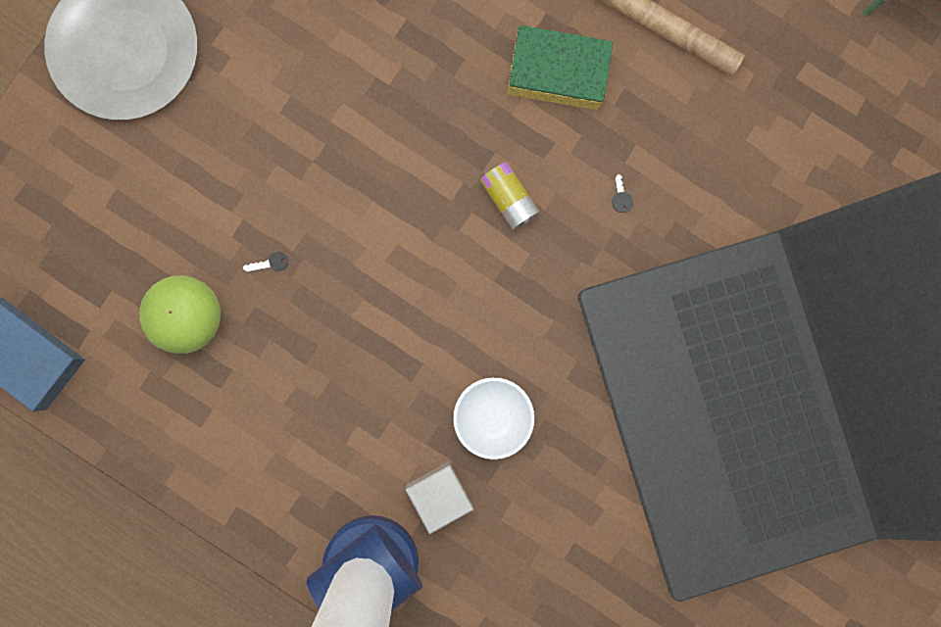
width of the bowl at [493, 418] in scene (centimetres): 7.9
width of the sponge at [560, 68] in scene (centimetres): 9.6
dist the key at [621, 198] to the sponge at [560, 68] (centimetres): 14.7
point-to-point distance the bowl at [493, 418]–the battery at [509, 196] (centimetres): 22.5
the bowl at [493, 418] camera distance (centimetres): 98.7
